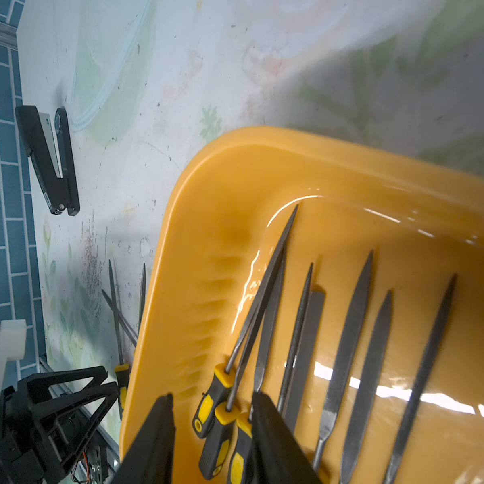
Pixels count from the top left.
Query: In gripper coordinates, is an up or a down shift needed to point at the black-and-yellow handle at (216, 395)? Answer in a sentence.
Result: Go down.
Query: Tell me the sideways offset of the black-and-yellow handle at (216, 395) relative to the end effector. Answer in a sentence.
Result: My estimate is 0.8 centimetres right.
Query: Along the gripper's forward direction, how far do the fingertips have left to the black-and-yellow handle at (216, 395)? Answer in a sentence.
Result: The black-and-yellow handle at (216, 395) is 6.4 centimetres ahead.
